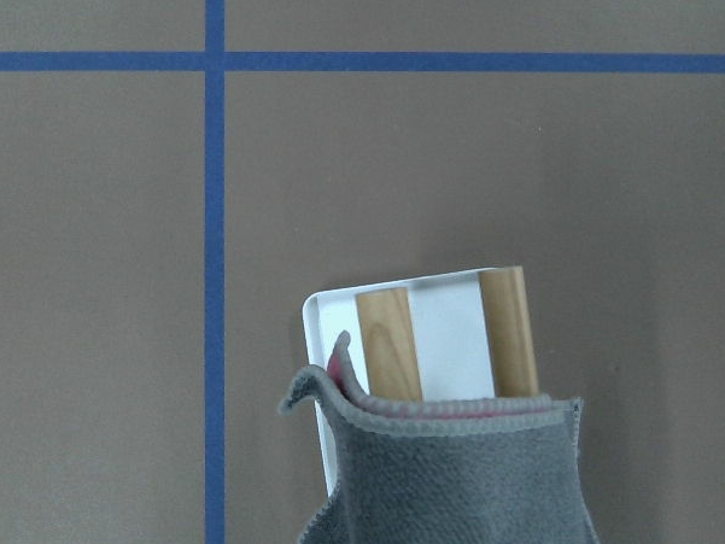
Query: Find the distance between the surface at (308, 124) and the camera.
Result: approx. 28.8cm
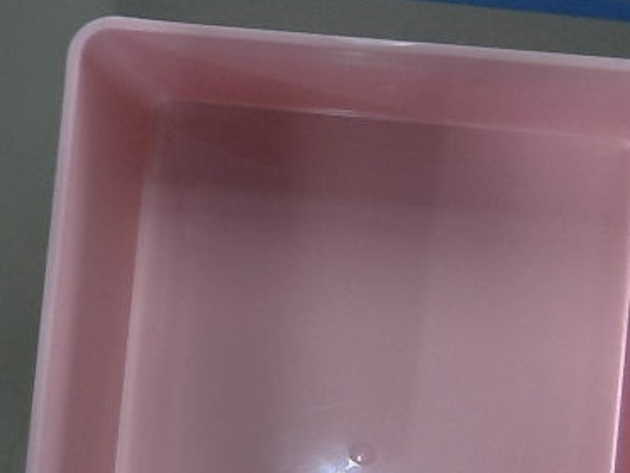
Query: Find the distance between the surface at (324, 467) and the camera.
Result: approx. 36.7cm
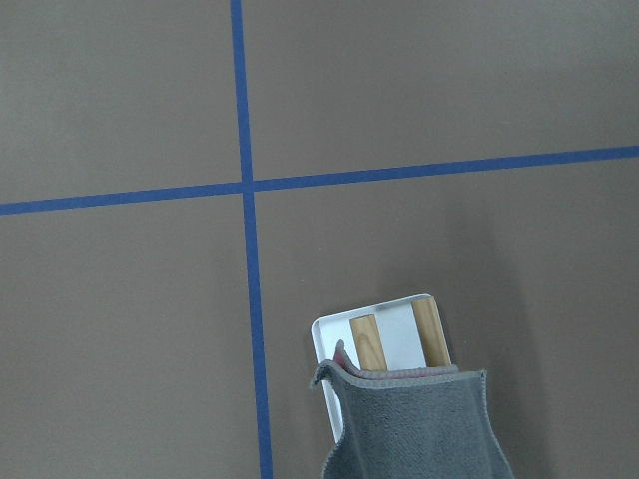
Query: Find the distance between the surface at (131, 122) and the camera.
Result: approx. 41.5cm
